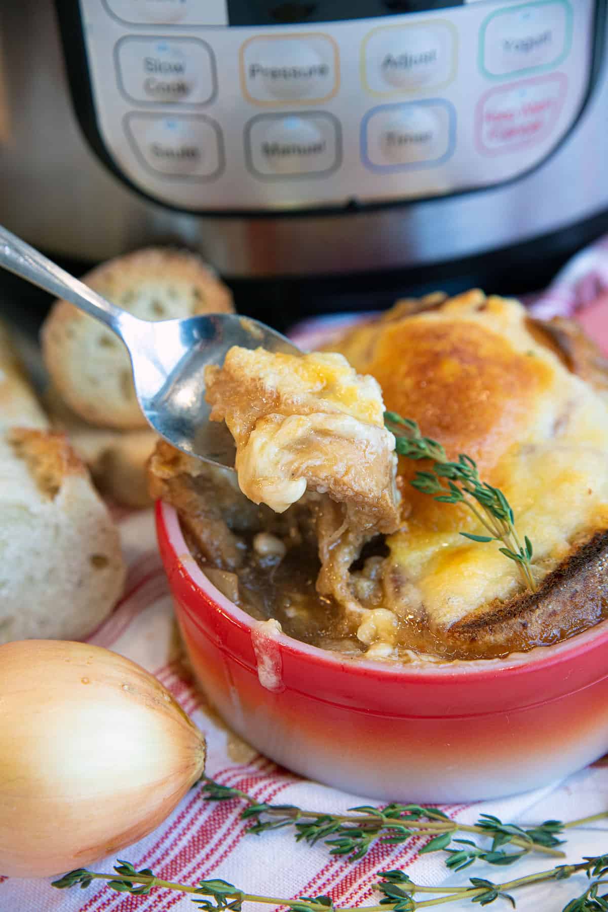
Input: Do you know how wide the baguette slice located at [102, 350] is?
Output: 61 millimetres
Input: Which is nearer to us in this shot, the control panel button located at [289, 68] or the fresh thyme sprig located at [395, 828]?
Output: the fresh thyme sprig
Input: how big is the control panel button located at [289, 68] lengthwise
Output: 28 millimetres
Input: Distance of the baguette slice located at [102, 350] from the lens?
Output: 424 millimetres
